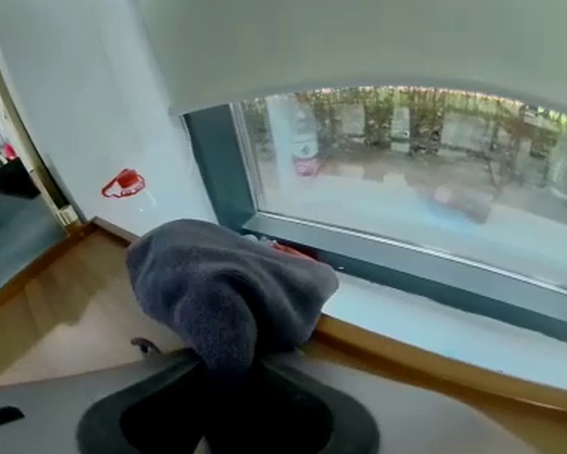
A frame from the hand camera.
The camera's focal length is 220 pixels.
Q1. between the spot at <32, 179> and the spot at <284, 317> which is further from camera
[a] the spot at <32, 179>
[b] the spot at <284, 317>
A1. a

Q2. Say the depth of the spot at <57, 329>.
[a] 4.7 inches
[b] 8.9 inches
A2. a

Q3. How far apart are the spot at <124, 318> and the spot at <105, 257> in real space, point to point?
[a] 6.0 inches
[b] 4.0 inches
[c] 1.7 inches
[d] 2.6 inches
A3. b

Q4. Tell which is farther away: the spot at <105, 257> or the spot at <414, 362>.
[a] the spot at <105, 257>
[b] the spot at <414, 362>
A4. a

